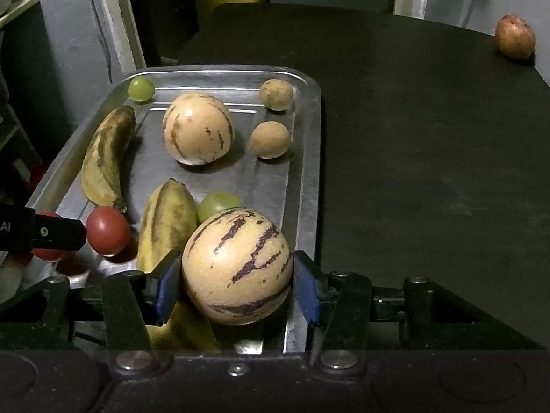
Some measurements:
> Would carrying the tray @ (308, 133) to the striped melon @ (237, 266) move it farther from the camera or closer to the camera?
Closer.
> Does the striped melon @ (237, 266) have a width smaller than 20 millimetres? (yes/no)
No.
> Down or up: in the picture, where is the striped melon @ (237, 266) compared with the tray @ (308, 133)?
Down.
